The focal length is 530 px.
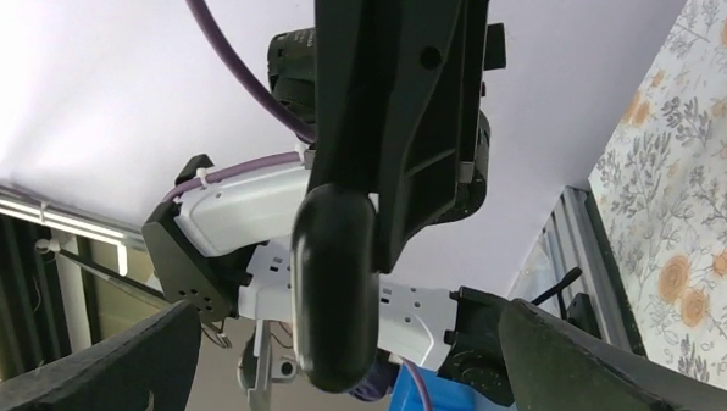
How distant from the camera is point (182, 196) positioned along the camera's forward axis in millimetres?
427

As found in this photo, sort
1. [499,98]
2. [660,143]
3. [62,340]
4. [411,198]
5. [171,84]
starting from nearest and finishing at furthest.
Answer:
[411,198]
[660,143]
[499,98]
[171,84]
[62,340]

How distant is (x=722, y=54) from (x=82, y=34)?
2.492 ft

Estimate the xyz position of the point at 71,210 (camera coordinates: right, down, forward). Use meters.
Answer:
(-0.514, 0.009, 0.915)

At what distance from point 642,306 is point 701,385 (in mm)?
421

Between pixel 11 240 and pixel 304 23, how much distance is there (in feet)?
8.912

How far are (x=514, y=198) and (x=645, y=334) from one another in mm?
345

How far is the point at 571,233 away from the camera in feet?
2.178

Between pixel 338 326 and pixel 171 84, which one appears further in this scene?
pixel 171 84

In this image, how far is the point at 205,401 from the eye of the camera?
2391mm

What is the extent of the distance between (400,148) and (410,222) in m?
0.033

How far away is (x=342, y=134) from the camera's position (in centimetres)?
19.2

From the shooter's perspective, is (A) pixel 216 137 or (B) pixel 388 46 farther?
(A) pixel 216 137

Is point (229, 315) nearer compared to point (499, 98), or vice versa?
point (229, 315)

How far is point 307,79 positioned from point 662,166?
35.9 centimetres

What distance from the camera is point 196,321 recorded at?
142 millimetres

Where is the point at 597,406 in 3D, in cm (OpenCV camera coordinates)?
(4.0, 3.5, 8.9)

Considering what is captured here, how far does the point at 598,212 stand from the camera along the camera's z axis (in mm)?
627

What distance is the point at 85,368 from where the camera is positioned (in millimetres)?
89

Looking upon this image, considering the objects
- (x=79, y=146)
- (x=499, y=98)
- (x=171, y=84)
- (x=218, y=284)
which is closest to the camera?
(x=218, y=284)

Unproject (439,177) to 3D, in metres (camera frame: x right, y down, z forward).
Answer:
(0.032, -0.012, 0.226)

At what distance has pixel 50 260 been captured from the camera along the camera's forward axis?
3055mm

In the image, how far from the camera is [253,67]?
72.2cm
